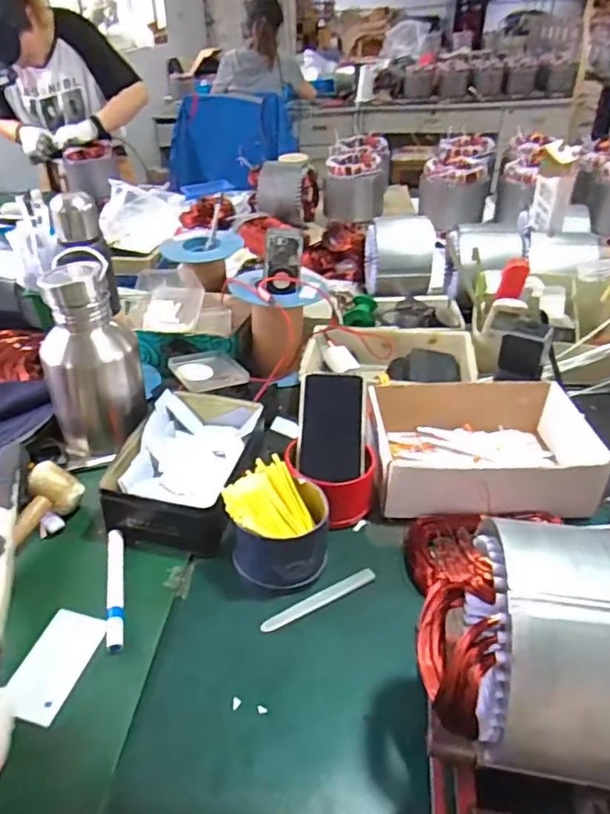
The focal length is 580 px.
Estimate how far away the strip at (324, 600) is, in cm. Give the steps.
Edges: (260, 630), (374, 572)
True span ≈ 12.6 cm
Span in the image = √((374 - 260)² + (630 - 572)²) = 128 px
Distance from the camera = focal length · true span / span in the image = 580 · 12.6 / 128 = 57.1 cm
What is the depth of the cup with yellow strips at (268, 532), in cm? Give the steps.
Edges: (274, 455), (274, 591)
True span ≈ 14.1 cm
Span in the image = 591 - 455 = 136 px
Distance from the camera = focal length · true span / span in the image = 580 · 14.1 / 136 = 60.1 cm
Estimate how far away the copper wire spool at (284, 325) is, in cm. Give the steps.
Edges: (263, 270), (263, 378)
True span ≈ 17.2 cm
Span in the image = 378 - 270 = 108 px
Distance from the camera = focal length · true span / span in the image = 580 · 17.2 / 108 = 92.4 cm
